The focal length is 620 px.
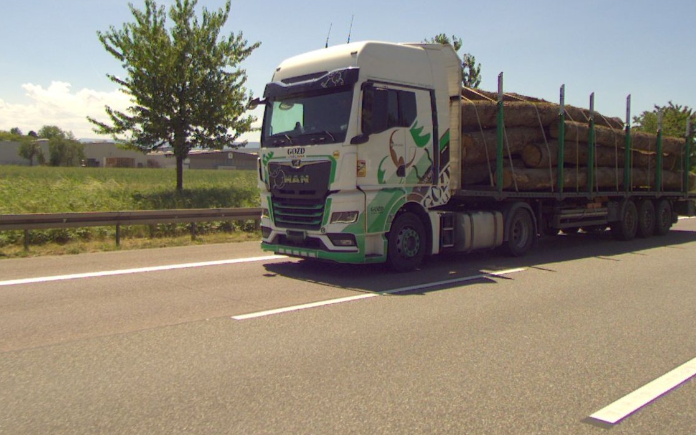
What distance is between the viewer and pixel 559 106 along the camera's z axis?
48.1 feet

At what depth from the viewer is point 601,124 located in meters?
15.5

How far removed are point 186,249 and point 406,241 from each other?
4945 millimetres

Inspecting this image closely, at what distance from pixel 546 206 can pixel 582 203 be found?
1365 millimetres

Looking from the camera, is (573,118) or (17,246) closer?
(17,246)

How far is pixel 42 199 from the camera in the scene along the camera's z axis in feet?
49.9

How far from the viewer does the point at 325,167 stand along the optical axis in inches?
398

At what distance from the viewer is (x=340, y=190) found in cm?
994

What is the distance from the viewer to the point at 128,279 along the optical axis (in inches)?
353

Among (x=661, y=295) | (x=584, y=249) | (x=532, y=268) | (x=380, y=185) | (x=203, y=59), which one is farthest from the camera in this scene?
(x=203, y=59)

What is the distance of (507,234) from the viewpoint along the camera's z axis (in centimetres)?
1249

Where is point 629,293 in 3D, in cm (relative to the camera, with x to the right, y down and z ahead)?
(370, 95, 871)

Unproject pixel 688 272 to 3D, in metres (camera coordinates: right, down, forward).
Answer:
(5.49, 0.84, 10.75)

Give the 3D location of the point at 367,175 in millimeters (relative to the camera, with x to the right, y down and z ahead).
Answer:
(287, -628, 9637)

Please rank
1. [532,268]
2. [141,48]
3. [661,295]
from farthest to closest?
[141,48], [532,268], [661,295]

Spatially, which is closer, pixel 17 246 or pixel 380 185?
pixel 380 185

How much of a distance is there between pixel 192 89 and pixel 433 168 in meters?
12.0

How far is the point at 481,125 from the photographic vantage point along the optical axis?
1371 cm

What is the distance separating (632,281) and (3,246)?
12192 millimetres

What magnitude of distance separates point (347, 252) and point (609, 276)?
4096mm

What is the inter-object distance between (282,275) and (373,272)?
1.59 m

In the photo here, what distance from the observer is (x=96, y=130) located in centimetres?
1919
